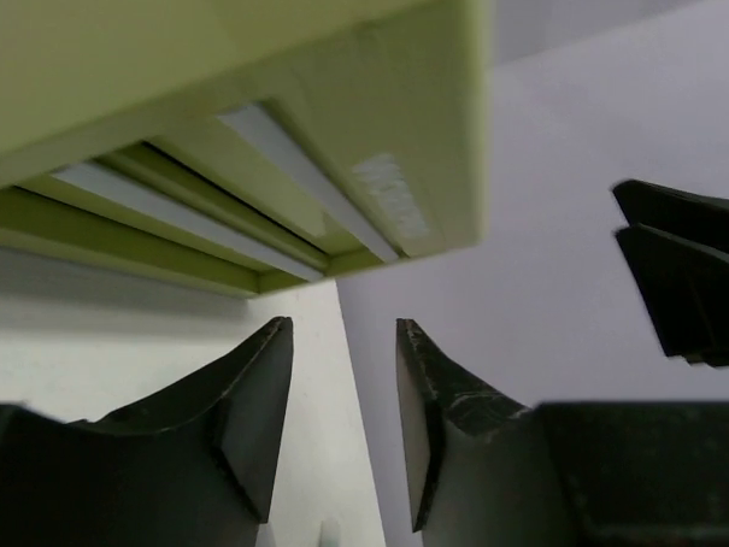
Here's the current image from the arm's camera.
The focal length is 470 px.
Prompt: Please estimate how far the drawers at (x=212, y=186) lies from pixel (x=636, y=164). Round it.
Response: 65 cm.

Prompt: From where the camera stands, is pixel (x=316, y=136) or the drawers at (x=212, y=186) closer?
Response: Pixel (x=316, y=136).

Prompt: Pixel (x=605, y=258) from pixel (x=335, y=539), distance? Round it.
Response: 50 cm.

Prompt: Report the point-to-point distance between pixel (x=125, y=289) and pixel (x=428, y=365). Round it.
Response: 22 cm.

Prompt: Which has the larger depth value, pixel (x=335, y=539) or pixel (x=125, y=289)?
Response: Pixel (x=335, y=539).

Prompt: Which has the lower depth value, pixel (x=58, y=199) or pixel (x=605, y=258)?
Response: Pixel (x=58, y=199).

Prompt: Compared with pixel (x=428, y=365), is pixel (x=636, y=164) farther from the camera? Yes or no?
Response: Yes.

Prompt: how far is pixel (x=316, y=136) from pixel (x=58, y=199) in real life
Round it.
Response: 13 cm.

